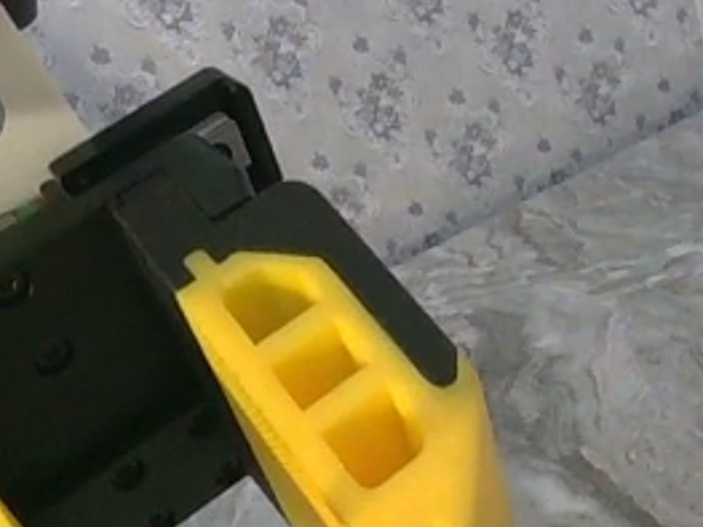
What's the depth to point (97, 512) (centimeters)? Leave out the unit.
17.5

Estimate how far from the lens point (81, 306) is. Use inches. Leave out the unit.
6.3

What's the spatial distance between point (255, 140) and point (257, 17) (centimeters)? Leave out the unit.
55.9

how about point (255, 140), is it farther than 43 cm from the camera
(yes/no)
No

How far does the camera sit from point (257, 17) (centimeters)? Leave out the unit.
71.7

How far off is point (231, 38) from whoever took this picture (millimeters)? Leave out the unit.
712

